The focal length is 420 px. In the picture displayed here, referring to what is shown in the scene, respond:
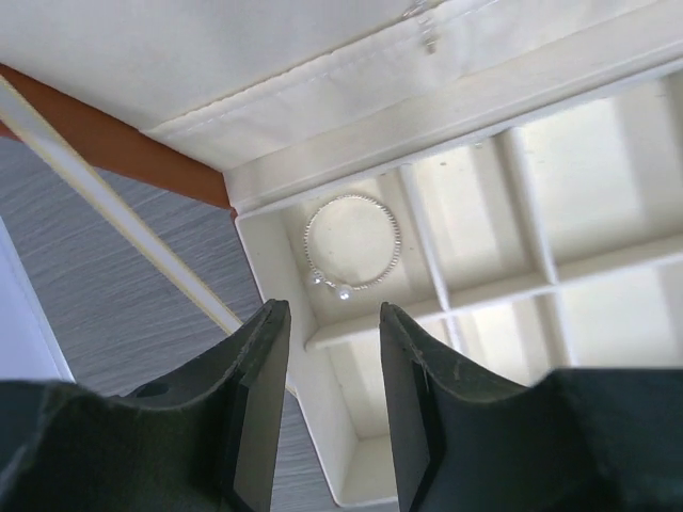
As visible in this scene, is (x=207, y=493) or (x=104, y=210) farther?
(x=104, y=210)

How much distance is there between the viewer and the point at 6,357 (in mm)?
335

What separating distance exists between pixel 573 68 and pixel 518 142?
0.038 meters

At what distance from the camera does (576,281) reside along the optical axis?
0.201 m

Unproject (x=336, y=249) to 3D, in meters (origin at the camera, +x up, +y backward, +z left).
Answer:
(0.006, -0.257, 0.003)

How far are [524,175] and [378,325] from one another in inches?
4.33

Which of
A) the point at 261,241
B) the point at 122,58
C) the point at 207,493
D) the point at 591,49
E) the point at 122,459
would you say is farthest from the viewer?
the point at 261,241

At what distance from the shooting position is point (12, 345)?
1.100ft

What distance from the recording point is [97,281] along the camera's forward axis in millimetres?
309

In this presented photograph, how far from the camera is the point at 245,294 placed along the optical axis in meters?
0.283

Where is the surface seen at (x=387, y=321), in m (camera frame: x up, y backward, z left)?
(-0.019, -0.123, -0.013)

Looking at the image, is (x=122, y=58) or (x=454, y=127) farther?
(x=454, y=127)

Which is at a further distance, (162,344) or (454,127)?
(162,344)

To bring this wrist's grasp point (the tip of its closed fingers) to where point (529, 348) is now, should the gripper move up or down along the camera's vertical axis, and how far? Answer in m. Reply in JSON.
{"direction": "down", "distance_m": 0.034}

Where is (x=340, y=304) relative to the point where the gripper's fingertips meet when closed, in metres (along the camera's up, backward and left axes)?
(-0.011, -0.113, -0.002)

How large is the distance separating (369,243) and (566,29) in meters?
0.140

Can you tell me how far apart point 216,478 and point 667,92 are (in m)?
0.254

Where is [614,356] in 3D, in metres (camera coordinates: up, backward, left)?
(-0.055, -0.231, -0.151)

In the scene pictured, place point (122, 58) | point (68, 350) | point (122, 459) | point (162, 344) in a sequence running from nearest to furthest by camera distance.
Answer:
point (122, 459)
point (122, 58)
point (162, 344)
point (68, 350)

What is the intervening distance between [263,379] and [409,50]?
0.117 metres

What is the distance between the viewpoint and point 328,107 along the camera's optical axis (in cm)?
16.7

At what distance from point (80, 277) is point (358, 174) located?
244 millimetres

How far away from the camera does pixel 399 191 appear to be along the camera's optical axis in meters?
0.242

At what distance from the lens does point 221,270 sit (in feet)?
0.932

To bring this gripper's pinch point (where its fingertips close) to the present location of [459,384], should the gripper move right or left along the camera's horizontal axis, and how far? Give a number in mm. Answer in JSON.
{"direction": "right", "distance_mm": 24}

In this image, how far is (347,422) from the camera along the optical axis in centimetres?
26.7

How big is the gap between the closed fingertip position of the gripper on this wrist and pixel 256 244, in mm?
83
